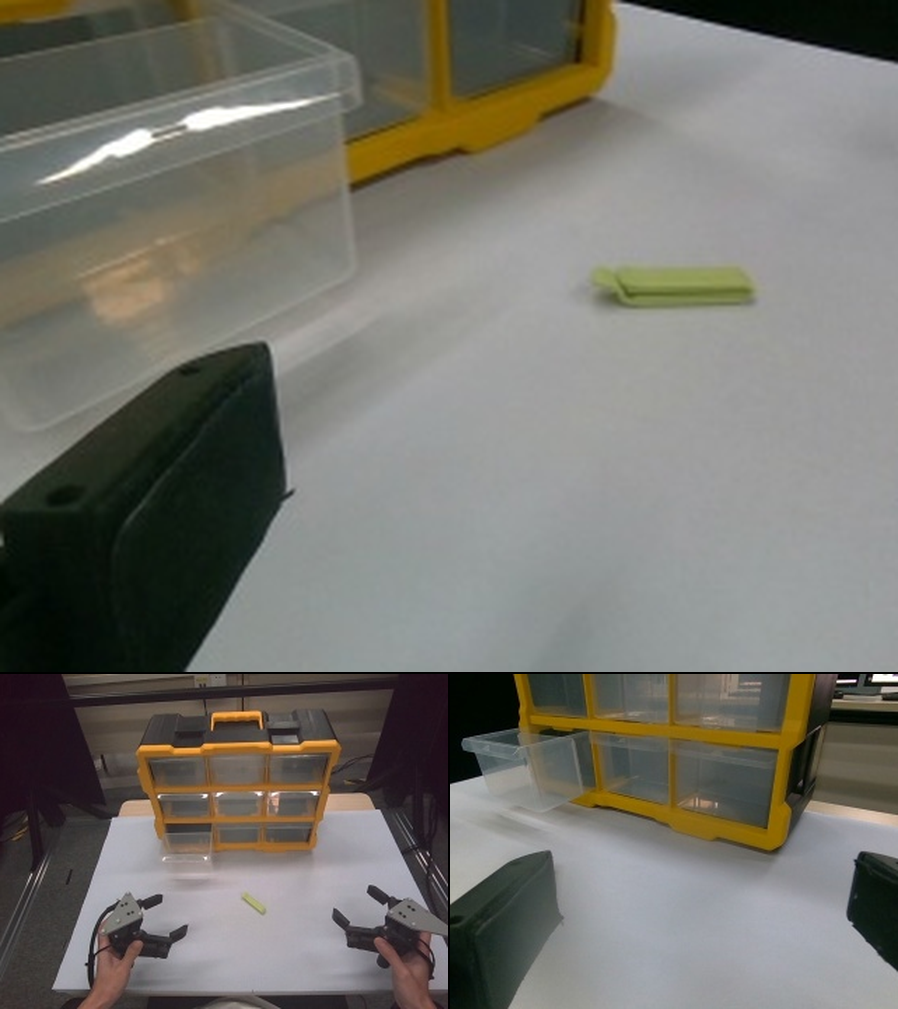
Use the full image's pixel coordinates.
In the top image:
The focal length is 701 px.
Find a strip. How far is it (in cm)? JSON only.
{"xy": [677, 285], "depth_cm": 28.0}
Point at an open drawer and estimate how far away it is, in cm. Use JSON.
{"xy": [94, 217], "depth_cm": 17.9}
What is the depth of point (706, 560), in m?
0.193
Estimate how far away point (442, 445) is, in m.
0.223
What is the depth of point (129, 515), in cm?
6.3
